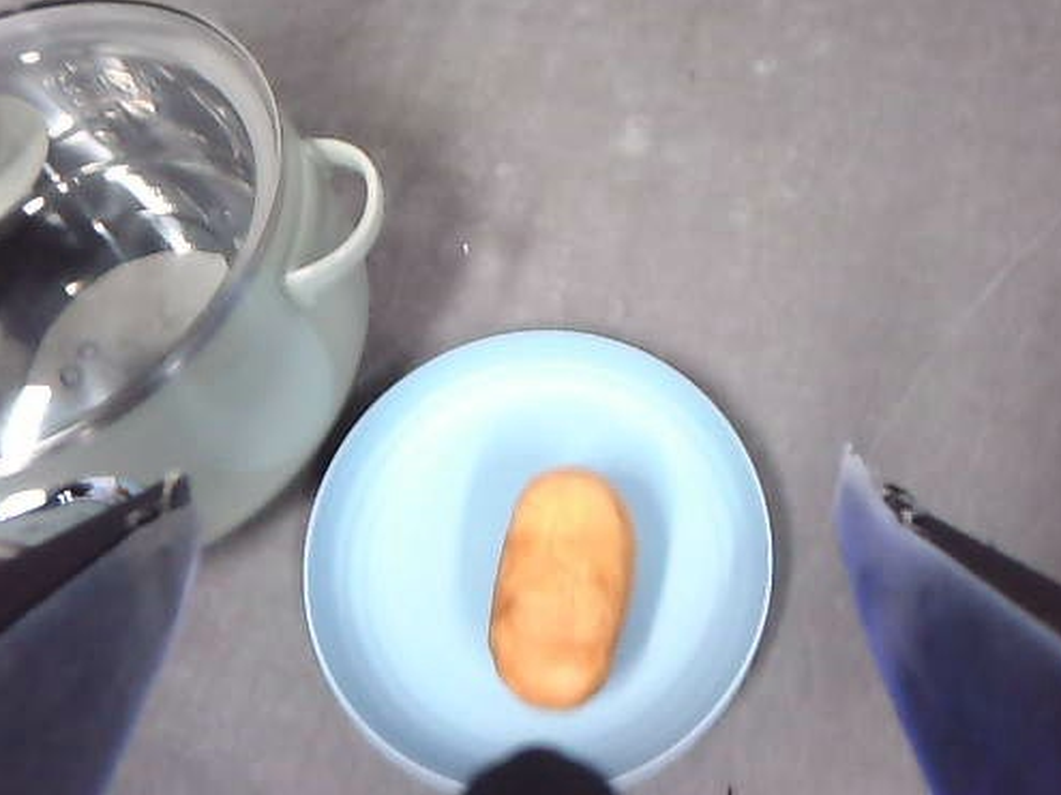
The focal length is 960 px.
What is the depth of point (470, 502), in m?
0.446
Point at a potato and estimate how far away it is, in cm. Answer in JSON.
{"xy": [562, 583], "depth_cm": 36.8}
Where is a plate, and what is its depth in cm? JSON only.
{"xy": [399, 532], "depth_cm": 44.1}
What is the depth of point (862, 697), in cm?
38.7
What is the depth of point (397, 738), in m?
0.385
